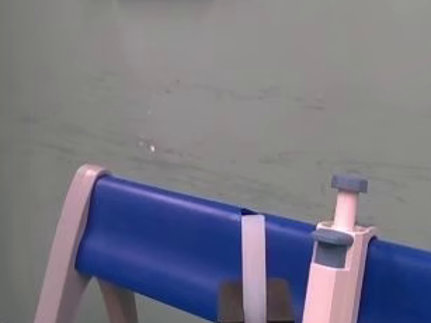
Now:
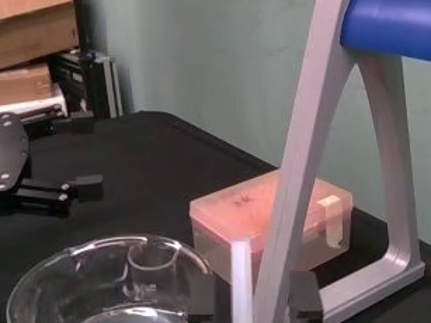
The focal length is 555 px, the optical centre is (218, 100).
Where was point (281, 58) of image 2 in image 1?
[49, 211]
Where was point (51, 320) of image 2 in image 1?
out of view
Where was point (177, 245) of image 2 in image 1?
out of view
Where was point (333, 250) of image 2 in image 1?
out of view
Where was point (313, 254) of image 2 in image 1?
out of view
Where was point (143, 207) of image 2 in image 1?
out of view
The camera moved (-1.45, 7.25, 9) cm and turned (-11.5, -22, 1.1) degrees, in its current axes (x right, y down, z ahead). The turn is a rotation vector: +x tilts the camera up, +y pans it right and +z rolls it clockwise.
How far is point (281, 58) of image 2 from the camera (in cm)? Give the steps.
Match in image 1: (49, 211)
Lens distortion: small
Corrected for the turn = (49, 211) rotated by (11.5, 22, -1.1) degrees = (270, 96)
Parallax in y = 96 - 58 = 38 px
Pixels from centre = 96 - 100 = -4 px
Depth = (focal length · move down - pixels from centre · move ahead) / parallax = (555 · 7.25 - (-4) · 9) / 38 = (4023.75 - (-36)) / 38 = 4059.75 / 38 = 106.8 cm
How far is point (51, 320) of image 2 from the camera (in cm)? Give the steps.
Match in image 1: out of view, so can't triangulate
Depth by eye ≈ 28.5 cm
